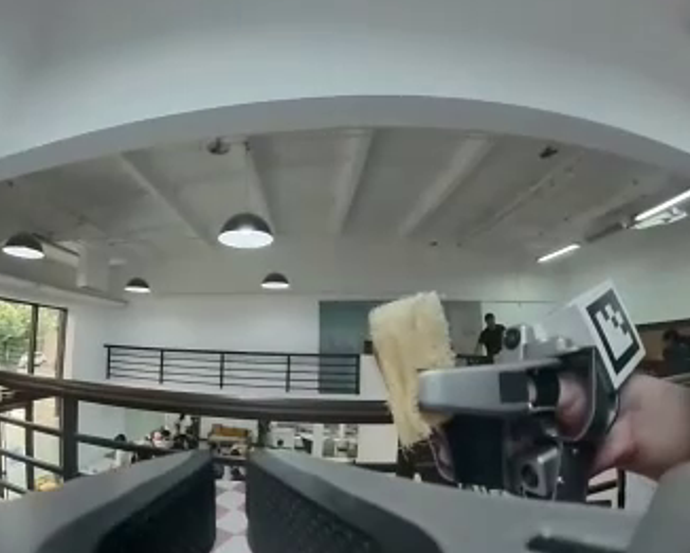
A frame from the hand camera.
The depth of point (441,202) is 4.7 meters.
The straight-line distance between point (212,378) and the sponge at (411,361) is 5.9 meters.
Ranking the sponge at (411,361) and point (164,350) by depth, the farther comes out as point (164,350).
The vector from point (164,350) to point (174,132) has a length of 5.1 meters.
